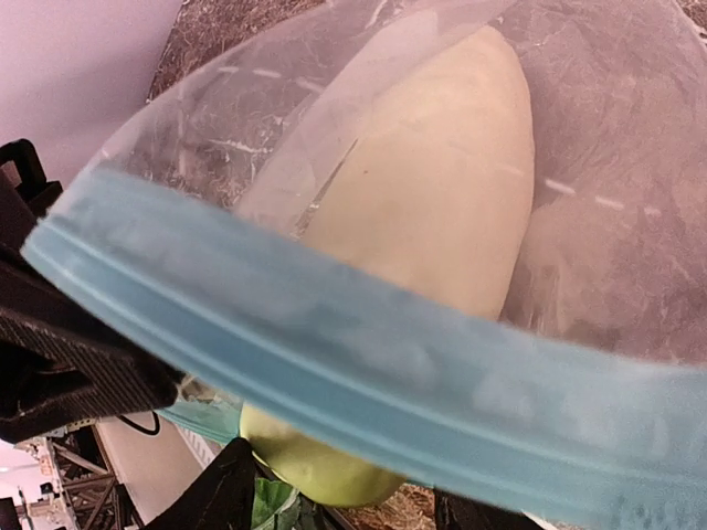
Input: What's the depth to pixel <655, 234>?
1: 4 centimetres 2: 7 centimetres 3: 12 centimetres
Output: 3
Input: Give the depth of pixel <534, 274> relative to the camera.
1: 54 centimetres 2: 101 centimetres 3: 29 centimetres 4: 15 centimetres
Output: 4
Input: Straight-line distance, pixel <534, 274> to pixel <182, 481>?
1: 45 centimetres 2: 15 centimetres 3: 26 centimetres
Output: 1
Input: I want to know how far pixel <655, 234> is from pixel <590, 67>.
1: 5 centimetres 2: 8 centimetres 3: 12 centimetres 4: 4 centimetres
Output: 2
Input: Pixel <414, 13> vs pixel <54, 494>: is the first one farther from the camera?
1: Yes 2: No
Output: 2
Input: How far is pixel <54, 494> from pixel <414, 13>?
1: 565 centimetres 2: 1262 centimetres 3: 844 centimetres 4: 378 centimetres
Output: 4
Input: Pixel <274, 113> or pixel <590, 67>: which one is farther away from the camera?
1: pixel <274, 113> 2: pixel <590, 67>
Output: 1
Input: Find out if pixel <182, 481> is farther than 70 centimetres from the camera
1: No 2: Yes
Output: 1
